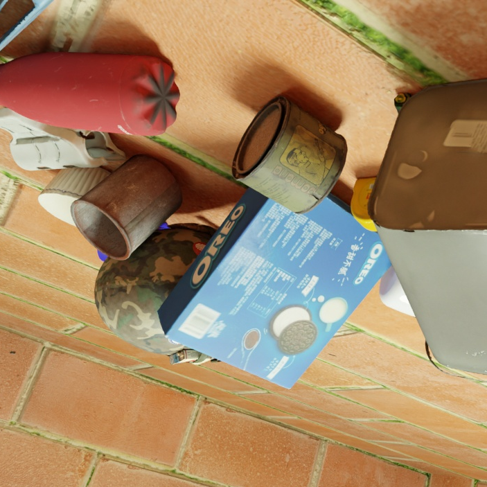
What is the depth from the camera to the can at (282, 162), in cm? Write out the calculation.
Edges: (246, 130), (335, 184)
Actual size across the line of sight ≈ 10.0 cm
Size in the image = sqrt((335 - 246)^2 + (184 - 130)^2) = 104 px
Focal length ≈ 640 px
Depth = focal length * actual size / size in the image = 640 * 10.0 / 104 = 61.5 cm
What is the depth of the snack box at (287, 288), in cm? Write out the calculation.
Edges: (337, 199), (212, 359)
Actual size across the line of sight ≈ 24.3 cm
Size in the image = sqrt((337 - 212)^2 + (359 - 199)^2) = 203 px
Depth = focal length * actual size / size in the image = 640 * 24.3 / 203 = 76.6 cm
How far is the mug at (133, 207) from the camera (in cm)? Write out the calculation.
Edges: (88, 241), (167, 167)
Actual size across the line of sight ≈ 13.5 cm
Size in the image = sqrt((167 - 88)^2 + (241 - 167)^2) = 108 px
Depth = focal length * actual size / size in the image = 640 * 13.5 / 108 = 80.0 cm
